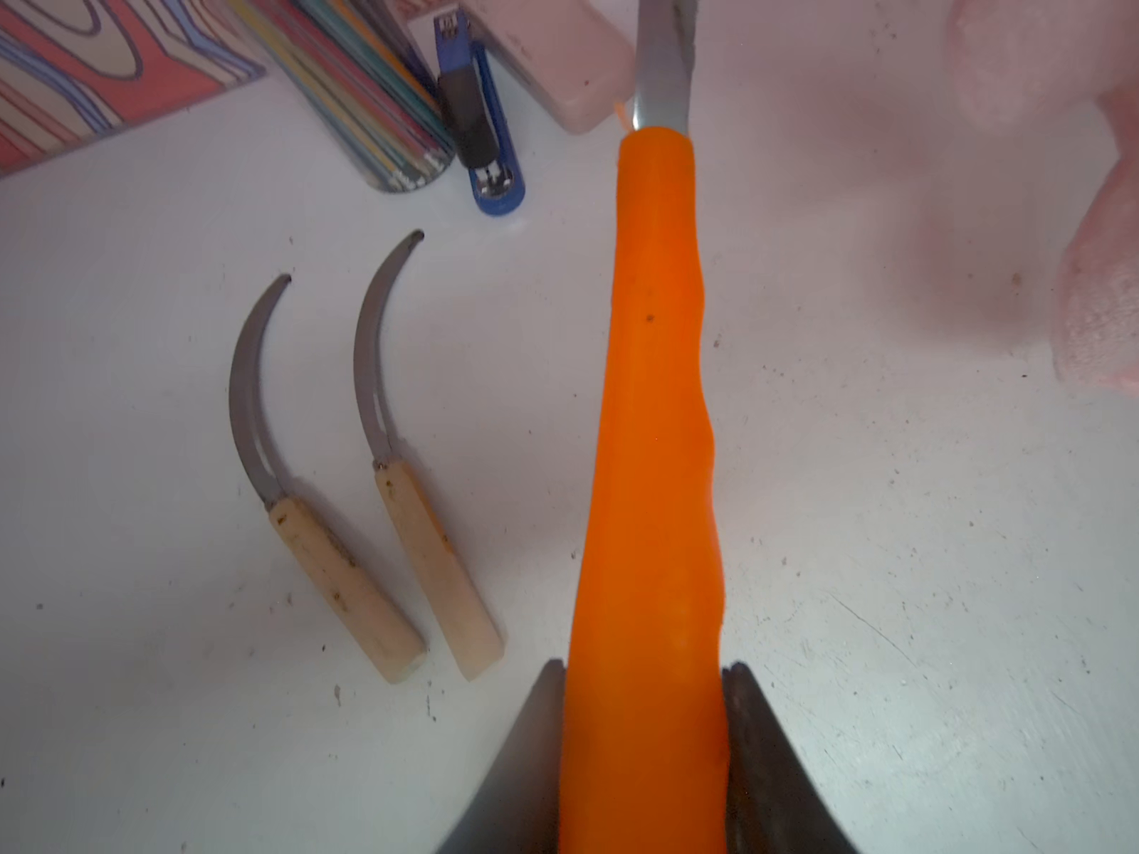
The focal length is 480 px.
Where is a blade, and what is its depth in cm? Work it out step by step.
Pixel: (243, 393)
Endpoints: (256, 491), (260, 296)
Size in pixels = √((260 - 256)² + (491 - 296)²) = 195 px
Physical size ≈ 13.6 cm
Distance = focal length · physical size / size in pixels = 480 · 13.6 / 195 = 33.5 cm
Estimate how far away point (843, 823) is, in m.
0.235
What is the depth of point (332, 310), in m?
0.341
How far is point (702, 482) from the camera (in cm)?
9.0
